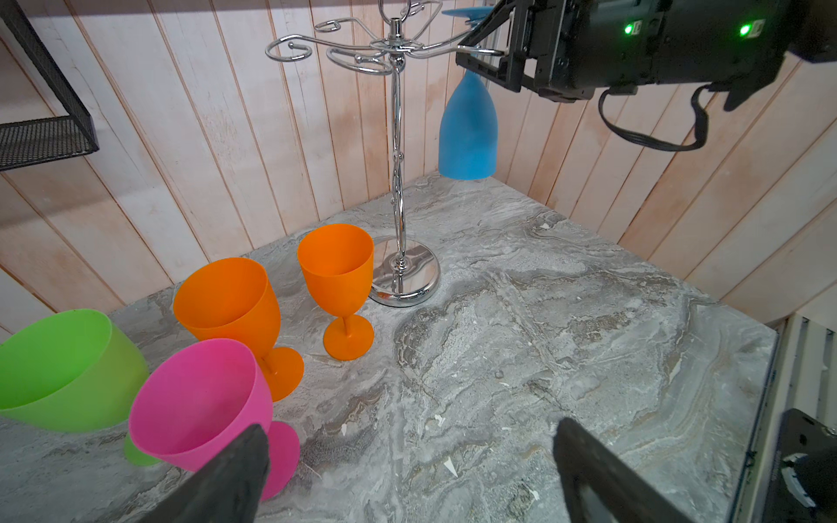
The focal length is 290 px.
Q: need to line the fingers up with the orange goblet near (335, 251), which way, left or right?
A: For the orange goblet near (335, 251), it's left.
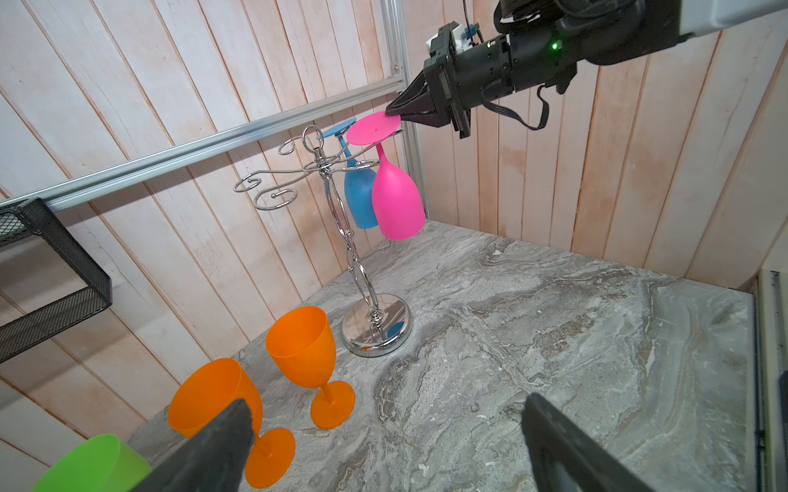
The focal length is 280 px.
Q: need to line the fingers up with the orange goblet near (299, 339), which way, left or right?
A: For the orange goblet near (299, 339), it's left.
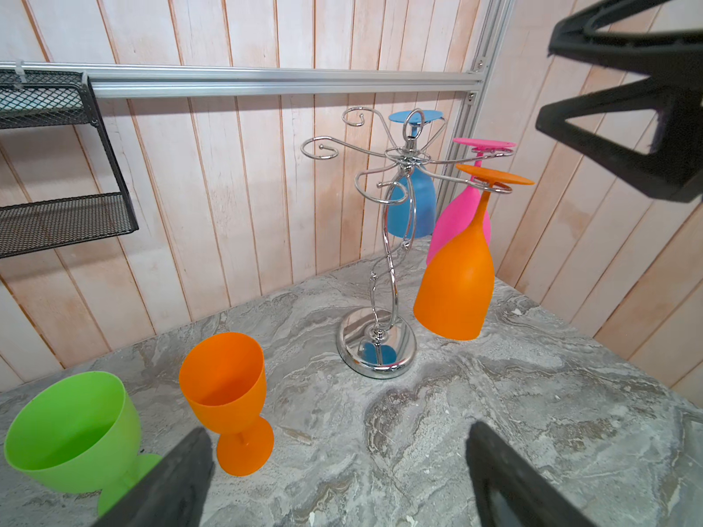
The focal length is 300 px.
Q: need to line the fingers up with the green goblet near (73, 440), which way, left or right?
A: For the green goblet near (73, 440), it's left.
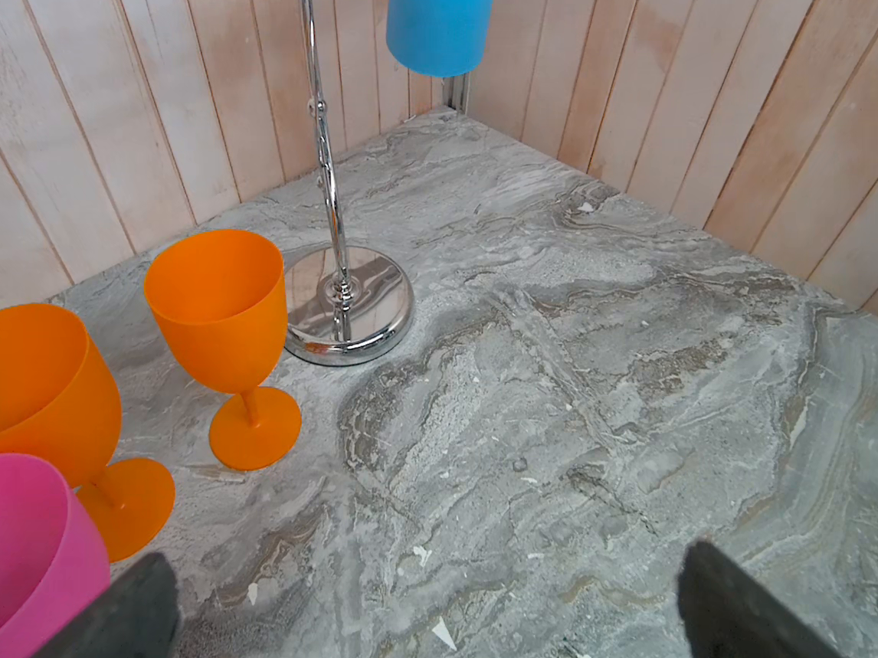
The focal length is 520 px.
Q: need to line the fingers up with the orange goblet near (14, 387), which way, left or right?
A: For the orange goblet near (14, 387), it's left.
